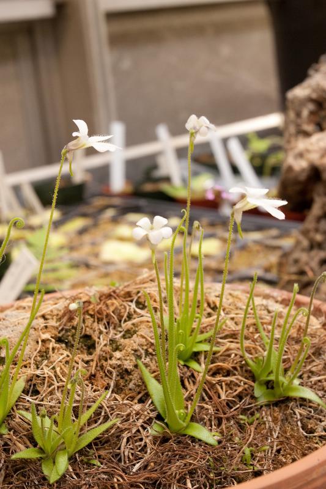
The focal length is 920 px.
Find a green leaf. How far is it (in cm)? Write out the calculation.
Pixel: (153, 389)
Edges: (139, 360), (166, 417)
Size in pixels = sqrt((166 - 139)^2 + (417 - 360)^2) = 63 px
Physical size ≈ 2.3 cm
Distance from the camera = focal length * physical size / size in pixels = 920 * 2.3 / 63 = 33.6 cm
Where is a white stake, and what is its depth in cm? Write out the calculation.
Pixel: (118, 158)
Edges: (117, 192), (118, 120)
Size in pixels = sqrt((118 - 117)^2 + (192 - 120)^2) = 72 px
Physical size ≈ 7.2 cm
Distance from the camera = focal length * physical size / size in pixels = 920 * 7.2 / 72 = 92.0 cm
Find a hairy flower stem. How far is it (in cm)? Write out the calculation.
Pixel: (37, 283)
Edges: (11, 390), (65, 150)
Size in pixels = sqrt((65 - 11)^2 + (390 - 150)^2) = 246 px
Physical size ≈ 8.5 cm
Distance from the camera = focal length * physical size / size in pixels = 920 * 8.5 / 246 = 31.8 cm
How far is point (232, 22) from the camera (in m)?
1.298
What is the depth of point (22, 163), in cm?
111.3
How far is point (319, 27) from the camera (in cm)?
84.8
